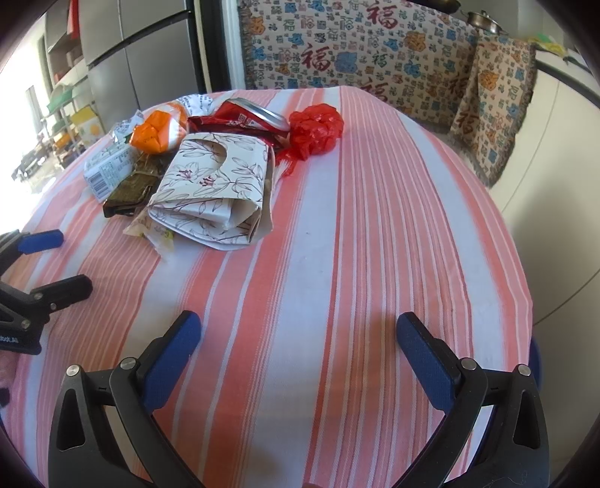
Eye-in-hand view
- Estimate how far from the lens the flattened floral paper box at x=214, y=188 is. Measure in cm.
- 10.7 cm
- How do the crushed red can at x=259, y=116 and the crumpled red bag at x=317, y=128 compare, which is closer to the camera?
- The crushed red can
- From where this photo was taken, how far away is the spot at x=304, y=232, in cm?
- 14.3 cm
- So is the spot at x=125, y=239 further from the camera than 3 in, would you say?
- Yes
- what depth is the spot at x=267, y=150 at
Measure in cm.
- 15.3 cm
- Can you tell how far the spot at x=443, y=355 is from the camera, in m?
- 0.066 m
